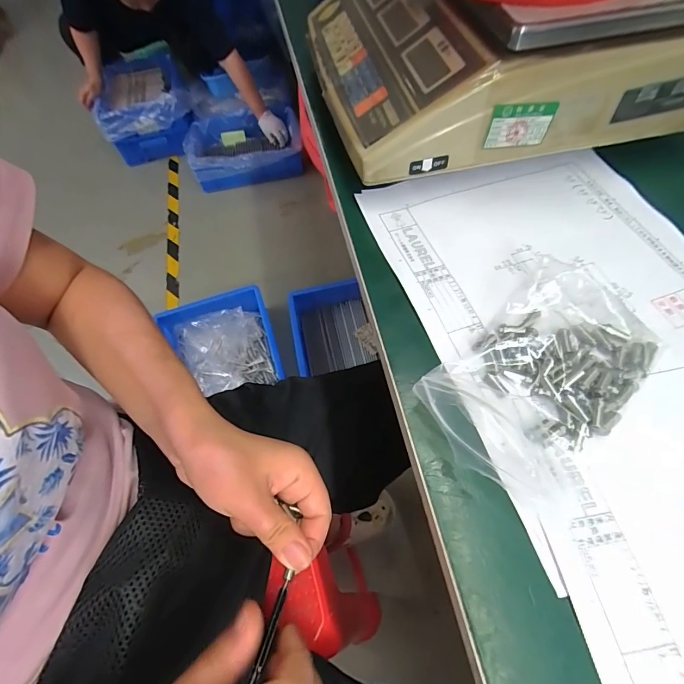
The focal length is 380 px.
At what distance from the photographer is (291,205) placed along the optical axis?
52.16 inches

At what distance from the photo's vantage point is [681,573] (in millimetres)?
177

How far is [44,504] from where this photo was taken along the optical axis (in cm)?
20.6

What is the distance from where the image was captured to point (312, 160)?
4.214 feet

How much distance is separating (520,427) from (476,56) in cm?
24.1

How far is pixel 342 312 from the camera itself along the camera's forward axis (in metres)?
1.07

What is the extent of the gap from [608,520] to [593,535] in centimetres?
1.2

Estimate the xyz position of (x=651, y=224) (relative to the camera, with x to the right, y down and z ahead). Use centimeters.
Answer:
(23.3, -8.8, 28.6)

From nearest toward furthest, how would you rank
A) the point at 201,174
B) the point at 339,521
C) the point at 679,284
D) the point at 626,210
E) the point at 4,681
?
1. the point at 4,681
2. the point at 679,284
3. the point at 626,210
4. the point at 339,521
5. the point at 201,174

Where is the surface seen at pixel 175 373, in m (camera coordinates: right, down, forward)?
(-0.114, 0.022, 0.259)

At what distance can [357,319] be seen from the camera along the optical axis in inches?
42.10

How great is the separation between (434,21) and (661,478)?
34.3cm

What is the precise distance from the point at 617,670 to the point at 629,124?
1.133 ft

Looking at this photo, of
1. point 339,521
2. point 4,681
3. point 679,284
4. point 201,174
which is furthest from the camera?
point 201,174

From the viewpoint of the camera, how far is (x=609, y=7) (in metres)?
0.22

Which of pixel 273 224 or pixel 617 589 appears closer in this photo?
pixel 617 589

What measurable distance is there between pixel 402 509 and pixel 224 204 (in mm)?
1143

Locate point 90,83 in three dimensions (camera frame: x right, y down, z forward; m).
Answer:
(-0.775, -0.797, 1.171)

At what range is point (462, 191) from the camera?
31.5 centimetres

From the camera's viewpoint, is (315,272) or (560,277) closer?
(560,277)

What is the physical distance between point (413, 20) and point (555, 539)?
366mm

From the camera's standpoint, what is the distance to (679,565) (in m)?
0.18

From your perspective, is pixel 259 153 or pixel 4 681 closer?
pixel 4 681
